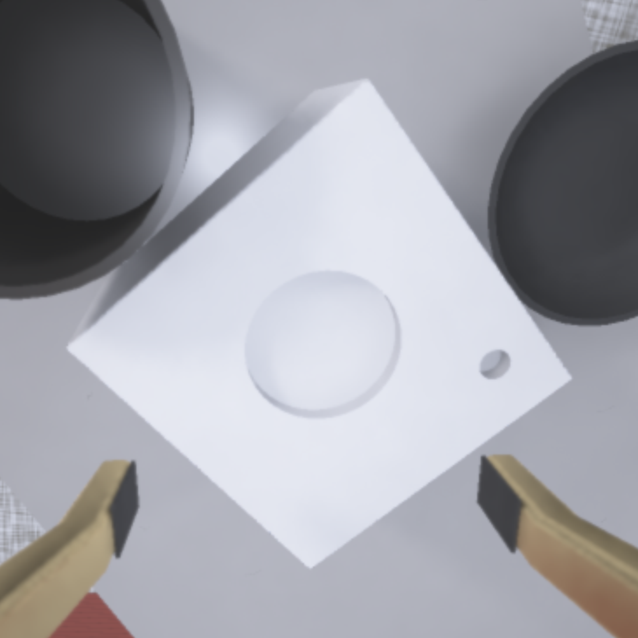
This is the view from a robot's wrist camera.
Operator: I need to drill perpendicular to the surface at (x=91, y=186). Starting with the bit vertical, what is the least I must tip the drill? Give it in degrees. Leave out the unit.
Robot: 0
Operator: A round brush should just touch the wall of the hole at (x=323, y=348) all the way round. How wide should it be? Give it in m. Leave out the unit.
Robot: 0.046
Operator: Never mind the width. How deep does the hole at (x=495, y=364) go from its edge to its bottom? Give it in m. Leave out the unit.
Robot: 0.006
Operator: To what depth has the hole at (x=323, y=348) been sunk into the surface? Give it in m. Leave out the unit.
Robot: 0.006
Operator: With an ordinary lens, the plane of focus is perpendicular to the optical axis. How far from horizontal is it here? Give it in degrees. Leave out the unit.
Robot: 22
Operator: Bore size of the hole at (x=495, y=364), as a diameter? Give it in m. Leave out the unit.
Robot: 0.010
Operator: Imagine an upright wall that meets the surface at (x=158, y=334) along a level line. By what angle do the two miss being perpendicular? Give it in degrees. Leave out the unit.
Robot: 0
